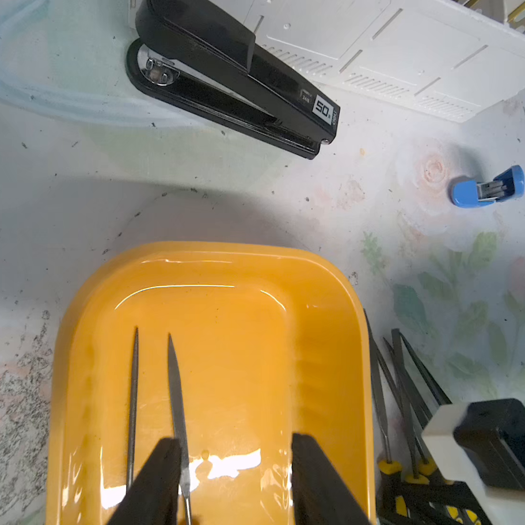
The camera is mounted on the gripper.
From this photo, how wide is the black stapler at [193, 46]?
57 millimeters
